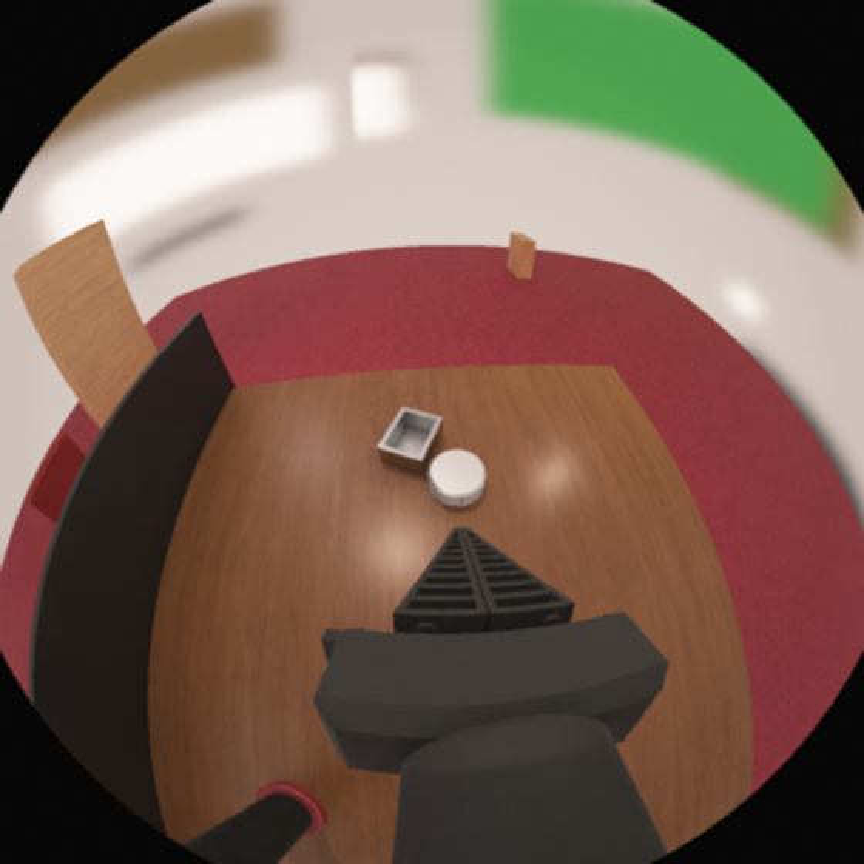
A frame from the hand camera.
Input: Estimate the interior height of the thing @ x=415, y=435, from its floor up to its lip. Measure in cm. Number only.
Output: 3.4
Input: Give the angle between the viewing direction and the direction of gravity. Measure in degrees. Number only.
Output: 41
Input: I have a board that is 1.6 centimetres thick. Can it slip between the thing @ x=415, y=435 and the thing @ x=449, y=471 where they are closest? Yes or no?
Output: No
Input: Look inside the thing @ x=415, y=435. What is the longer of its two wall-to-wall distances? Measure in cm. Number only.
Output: 7.9
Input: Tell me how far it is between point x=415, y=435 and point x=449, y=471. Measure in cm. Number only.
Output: 11.0
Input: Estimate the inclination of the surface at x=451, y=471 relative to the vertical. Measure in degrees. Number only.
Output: 90
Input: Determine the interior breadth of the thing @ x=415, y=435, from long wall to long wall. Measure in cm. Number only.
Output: 5.9
